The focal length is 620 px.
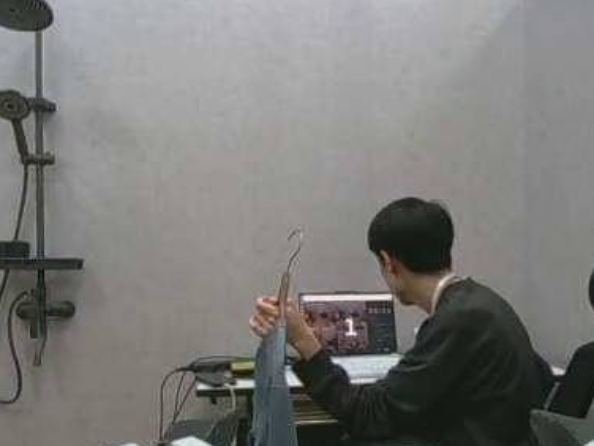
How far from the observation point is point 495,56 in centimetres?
246.6

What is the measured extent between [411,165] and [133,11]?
116.3 centimetres

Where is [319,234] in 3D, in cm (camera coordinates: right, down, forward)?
(9.2, 4.8, 236.9)

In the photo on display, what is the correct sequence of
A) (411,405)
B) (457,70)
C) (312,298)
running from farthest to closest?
(457,70), (312,298), (411,405)

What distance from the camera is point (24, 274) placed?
2.278 m

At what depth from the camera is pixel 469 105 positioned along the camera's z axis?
2.445 meters

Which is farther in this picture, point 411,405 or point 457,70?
point 457,70

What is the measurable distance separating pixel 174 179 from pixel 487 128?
122.5 cm

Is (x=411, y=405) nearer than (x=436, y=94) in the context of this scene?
Yes

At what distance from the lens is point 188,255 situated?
2331 millimetres

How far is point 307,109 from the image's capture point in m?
2.397

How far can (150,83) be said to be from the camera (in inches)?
93.09

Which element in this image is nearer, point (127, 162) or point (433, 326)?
point (433, 326)

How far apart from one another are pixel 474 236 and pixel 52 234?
157.6cm

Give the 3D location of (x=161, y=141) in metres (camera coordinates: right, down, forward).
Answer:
(-0.485, -0.292, 2.352)

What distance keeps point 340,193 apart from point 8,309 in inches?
49.66

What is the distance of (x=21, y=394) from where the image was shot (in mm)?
2256

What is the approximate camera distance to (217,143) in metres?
2.366

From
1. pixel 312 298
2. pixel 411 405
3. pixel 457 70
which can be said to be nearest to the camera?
pixel 411 405

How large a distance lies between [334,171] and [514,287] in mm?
855

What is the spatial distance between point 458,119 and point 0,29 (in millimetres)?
1695

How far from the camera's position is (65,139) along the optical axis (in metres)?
2.329

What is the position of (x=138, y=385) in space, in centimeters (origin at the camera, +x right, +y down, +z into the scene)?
(-57.7, 59.6, 228.5)
